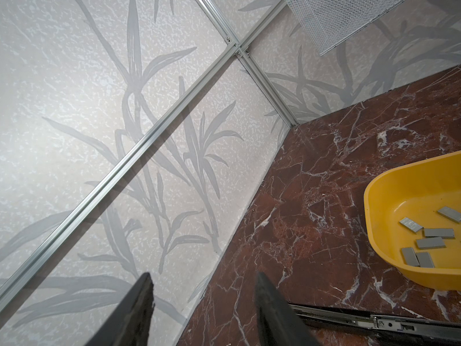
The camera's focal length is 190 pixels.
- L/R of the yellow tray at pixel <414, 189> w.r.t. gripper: right
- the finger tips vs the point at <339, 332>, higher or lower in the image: higher
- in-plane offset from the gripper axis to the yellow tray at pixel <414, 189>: right 34.9 cm; down 7.8 cm
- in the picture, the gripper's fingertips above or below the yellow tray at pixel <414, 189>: below
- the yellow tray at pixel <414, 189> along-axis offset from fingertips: 20.6 cm
